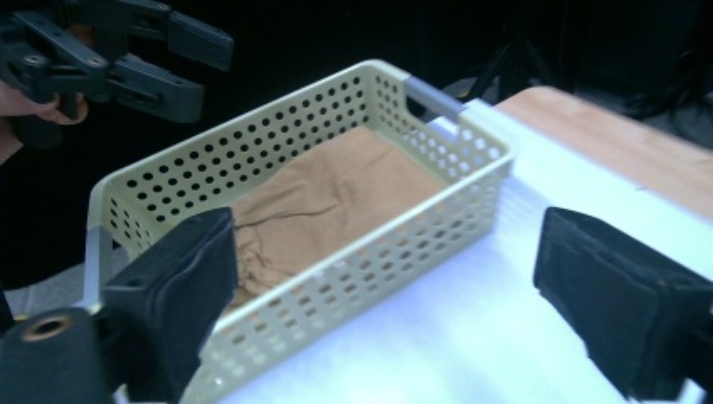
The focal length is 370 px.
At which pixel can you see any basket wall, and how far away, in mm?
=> (337, 278), 227 millimetres
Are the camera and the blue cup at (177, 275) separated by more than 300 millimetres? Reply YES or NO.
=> not found
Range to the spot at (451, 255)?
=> 289 millimetres
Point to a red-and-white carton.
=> can't see any red-and-white carton
